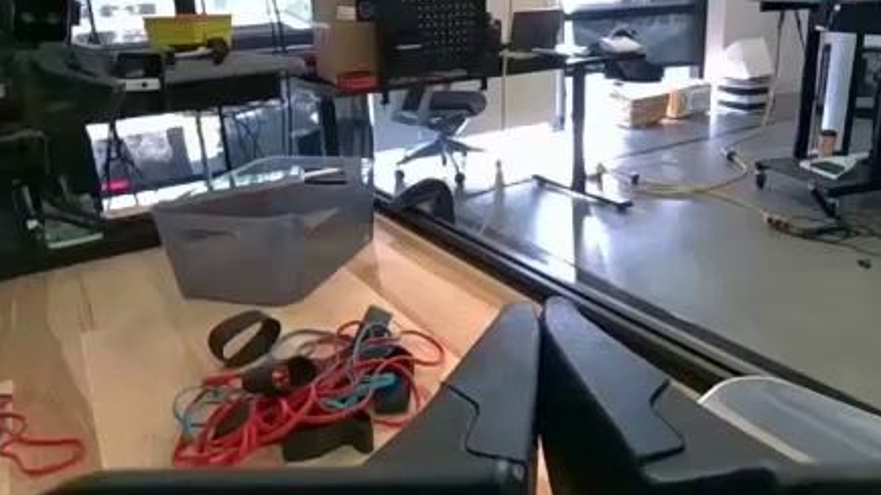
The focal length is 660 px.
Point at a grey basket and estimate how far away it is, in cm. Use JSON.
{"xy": [260, 236], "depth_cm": 52.8}
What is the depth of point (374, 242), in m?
0.680
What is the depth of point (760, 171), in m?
3.704
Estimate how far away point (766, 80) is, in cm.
528.0
